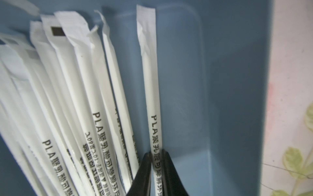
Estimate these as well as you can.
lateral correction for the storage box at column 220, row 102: right
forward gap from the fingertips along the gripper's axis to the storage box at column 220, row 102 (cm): 0.7
